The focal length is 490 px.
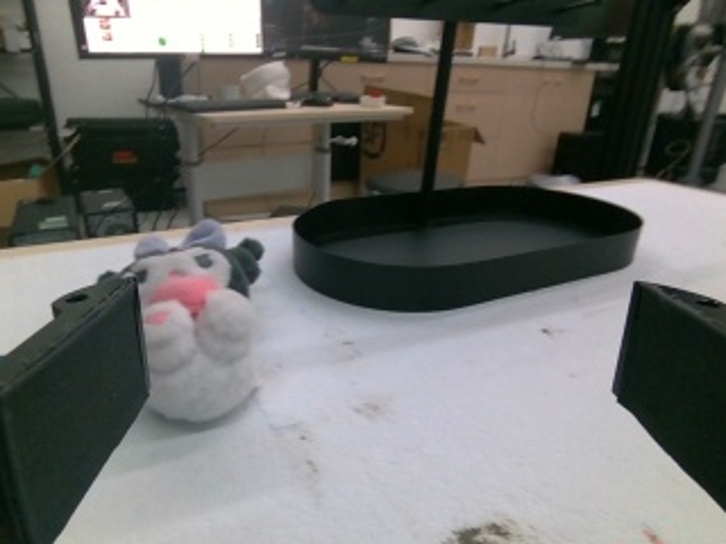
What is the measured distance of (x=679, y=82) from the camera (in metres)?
3.525

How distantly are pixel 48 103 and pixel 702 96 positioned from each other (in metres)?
4.148

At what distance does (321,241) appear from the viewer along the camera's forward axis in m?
0.395

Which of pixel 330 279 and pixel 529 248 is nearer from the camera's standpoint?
pixel 330 279

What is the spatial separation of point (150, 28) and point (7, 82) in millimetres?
1628

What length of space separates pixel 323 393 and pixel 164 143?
2553mm

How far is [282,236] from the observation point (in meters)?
0.414

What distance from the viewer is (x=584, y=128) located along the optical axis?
3573mm

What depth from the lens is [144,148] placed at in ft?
7.957

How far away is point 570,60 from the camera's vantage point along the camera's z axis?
337.9cm

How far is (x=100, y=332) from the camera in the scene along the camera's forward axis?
0.075 m

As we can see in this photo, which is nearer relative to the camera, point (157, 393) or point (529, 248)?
point (157, 393)

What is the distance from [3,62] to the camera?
245.1cm

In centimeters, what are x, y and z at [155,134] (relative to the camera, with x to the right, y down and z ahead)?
(-105.4, -69.7, 241.6)

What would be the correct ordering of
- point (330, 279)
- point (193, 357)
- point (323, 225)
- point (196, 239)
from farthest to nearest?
point (323, 225), point (330, 279), point (196, 239), point (193, 357)

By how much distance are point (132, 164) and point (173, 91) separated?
0.947m

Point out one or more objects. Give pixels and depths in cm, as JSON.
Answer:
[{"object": "plush toy", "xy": [191, 329], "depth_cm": 17.6}]

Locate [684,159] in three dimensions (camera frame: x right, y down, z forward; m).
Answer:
(2.235, -0.786, 3.565)
